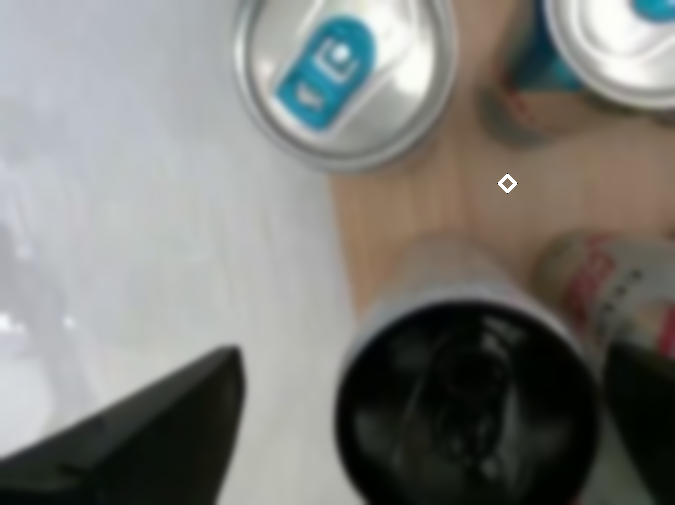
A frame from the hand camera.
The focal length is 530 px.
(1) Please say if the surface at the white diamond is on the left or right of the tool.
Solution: Right.
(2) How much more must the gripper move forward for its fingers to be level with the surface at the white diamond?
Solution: 5.8 inches.
